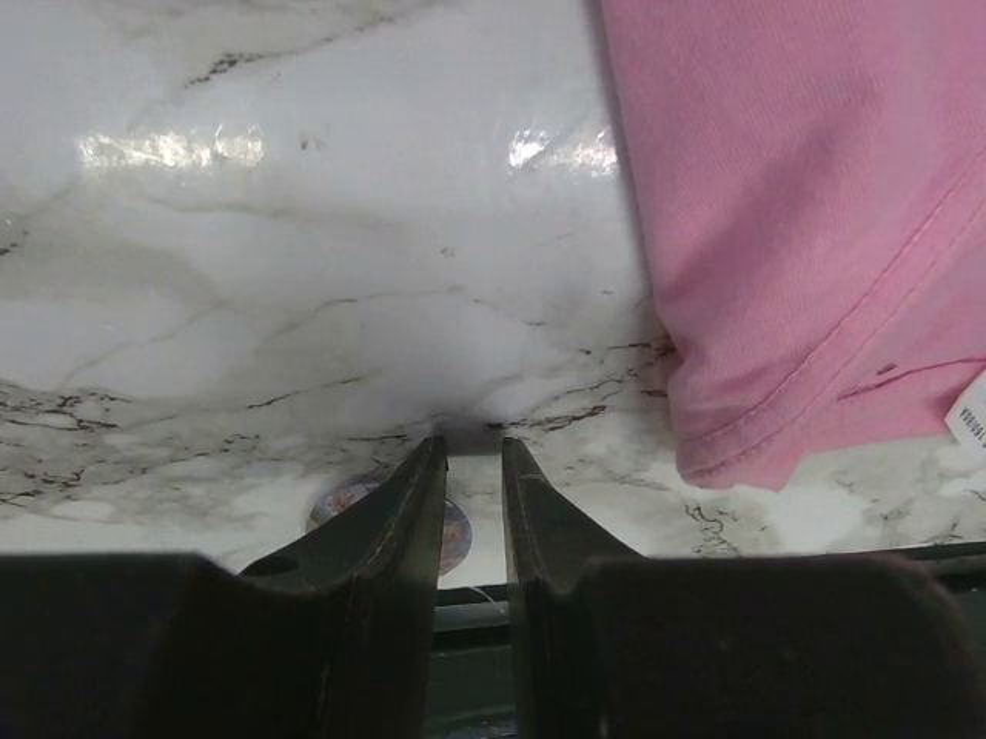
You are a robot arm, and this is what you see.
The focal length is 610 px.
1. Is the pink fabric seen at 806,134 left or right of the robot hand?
right
